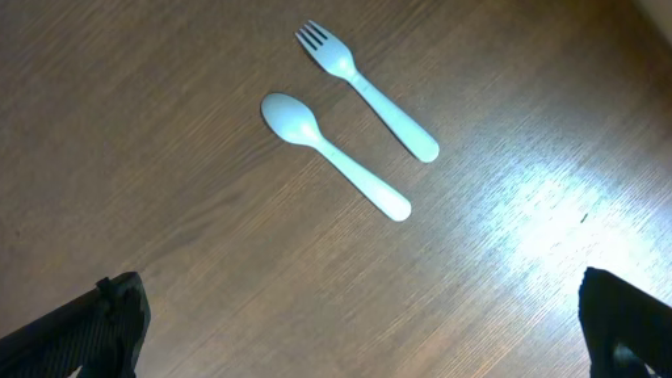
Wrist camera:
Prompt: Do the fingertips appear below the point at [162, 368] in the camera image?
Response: no

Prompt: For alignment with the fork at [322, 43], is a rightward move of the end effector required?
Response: no

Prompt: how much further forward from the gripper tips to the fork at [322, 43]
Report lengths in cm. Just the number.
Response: 28.3

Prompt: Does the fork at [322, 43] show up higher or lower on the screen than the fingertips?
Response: higher

